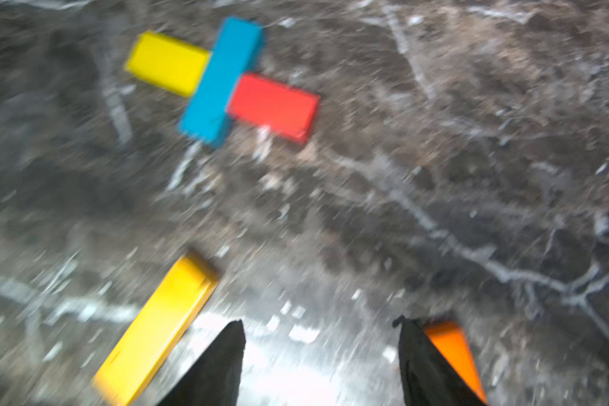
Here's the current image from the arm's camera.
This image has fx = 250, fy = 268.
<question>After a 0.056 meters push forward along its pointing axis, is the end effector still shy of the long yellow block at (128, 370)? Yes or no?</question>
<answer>no</answer>
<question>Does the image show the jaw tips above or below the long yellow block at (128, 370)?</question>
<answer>above</answer>
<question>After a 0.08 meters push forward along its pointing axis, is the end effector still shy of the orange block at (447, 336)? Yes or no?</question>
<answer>no</answer>
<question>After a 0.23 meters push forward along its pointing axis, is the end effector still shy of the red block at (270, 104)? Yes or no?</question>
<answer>no</answer>
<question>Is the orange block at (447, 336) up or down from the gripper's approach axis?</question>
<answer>down</answer>
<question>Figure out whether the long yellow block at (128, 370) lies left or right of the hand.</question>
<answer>left</answer>
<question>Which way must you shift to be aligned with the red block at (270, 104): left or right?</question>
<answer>left</answer>
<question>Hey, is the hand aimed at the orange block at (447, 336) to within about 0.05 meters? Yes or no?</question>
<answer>no</answer>
